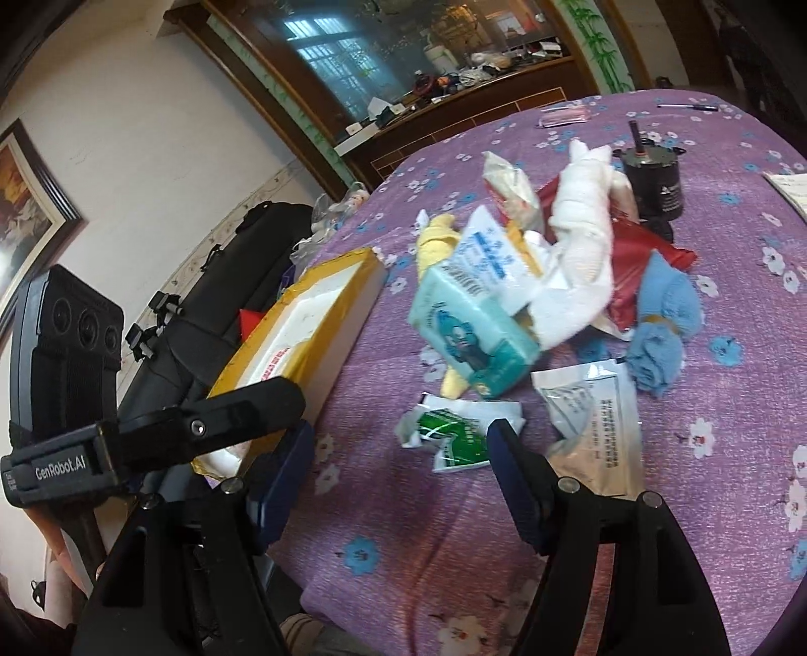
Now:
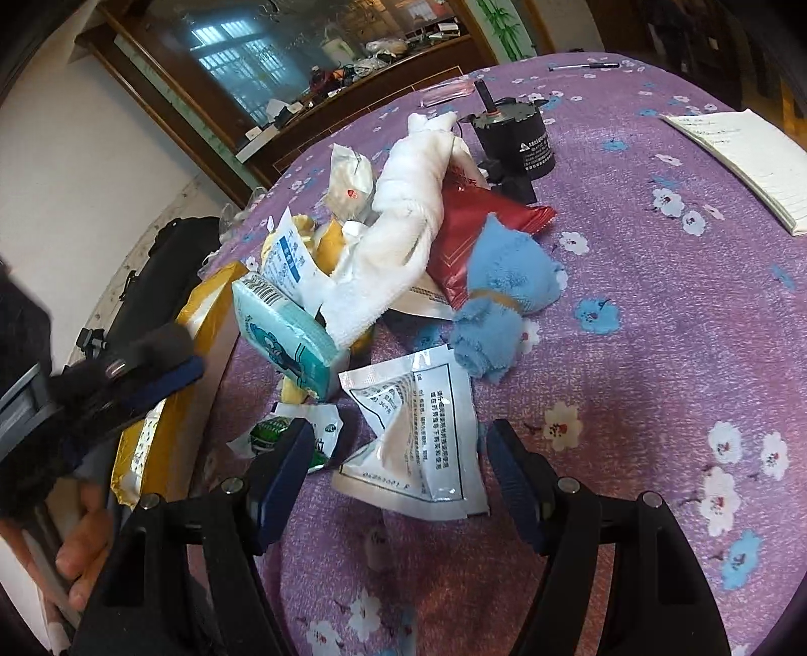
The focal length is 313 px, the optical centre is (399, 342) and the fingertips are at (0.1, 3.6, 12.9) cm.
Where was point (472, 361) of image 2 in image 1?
[653, 375]
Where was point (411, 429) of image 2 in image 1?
[589, 430]
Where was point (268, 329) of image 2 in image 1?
[466, 319]
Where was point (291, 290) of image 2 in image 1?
[489, 285]
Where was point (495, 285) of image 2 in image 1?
[667, 314]
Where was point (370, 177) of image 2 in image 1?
[532, 192]
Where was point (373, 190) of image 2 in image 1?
[545, 206]
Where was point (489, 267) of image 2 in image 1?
[664, 297]
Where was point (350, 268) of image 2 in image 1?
[558, 275]
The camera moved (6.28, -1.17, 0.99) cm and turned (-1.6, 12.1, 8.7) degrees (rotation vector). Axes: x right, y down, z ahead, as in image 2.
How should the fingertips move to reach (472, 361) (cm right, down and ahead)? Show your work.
Match in image 1: (653, 375)
Lens distortion: too large to triangulate
Depth ~ 12.4 cm
Right of the camera = (x - centre x) * depth / focal length = (472 - 399) * 12.4 / 313 = 2.9 cm
Down from the camera = (y - centre y) * depth / focal length = (361 - 342) * 12.4 / 313 = 0.8 cm
From the fingertips = (right, down, depth) - fingertips = (2.9, 0.8, 12.4) - (0.1, 3.6, 12.9) = (2.8, -2.8, -0.5) cm
Between the fingers? no
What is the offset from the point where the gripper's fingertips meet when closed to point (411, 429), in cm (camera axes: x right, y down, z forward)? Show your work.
Match in image 1: (589, 430)
Lens distortion: too large to triangulate
Depth ~ 13.4 cm
Right of the camera = (x - centre x) * depth / focal length = (411 - 399) * 13.4 / 313 = 0.5 cm
Down from the camera = (y - centre y) * depth / focal length = (429 - 342) * 13.4 / 313 = 3.7 cm
From the fingertips = (right, down, depth) - fingertips = (0.5, 3.7, 13.4) - (0.1, 3.6, 12.9) = (0.4, 0.1, 0.5) cm
Between the fingers? yes
